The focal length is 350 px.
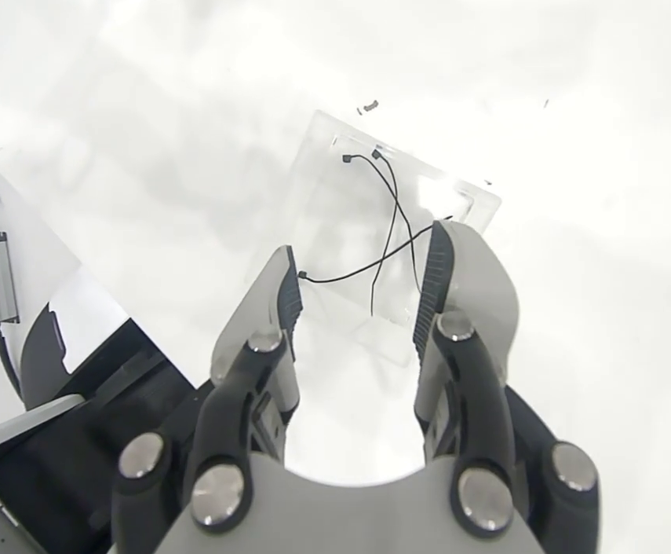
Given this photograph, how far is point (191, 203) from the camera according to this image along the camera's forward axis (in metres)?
0.22

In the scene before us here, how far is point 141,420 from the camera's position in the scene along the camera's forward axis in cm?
62.0

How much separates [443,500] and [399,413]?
178mm

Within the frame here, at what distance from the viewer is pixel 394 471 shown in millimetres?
240

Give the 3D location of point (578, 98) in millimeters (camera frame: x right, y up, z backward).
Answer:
(122, 90, -161)

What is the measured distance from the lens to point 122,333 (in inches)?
25.70

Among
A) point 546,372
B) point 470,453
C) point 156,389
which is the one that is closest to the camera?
point 470,453

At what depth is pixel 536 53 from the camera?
0.16 meters

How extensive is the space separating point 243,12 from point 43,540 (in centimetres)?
69.8

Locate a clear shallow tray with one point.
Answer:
(486, 202)

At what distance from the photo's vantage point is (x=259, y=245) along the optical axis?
219 millimetres

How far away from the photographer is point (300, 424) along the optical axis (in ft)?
0.81

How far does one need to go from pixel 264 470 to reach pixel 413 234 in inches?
6.10

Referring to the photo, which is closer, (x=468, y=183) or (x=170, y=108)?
(x=468, y=183)

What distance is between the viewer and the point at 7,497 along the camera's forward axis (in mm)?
530

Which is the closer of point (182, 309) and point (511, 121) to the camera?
point (511, 121)

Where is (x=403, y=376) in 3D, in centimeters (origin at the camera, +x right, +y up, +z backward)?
(4.3, -6.0, -22.1)

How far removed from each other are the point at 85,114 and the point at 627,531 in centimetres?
42.0
